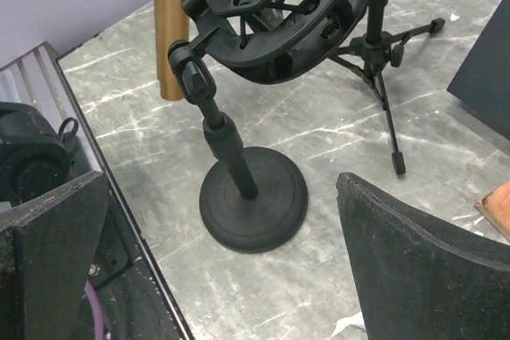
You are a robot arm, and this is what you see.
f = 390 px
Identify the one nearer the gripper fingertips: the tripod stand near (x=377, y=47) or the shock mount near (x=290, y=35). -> The shock mount
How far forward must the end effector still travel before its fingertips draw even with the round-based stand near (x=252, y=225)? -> Around 90 mm
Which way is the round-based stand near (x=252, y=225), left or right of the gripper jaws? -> Right
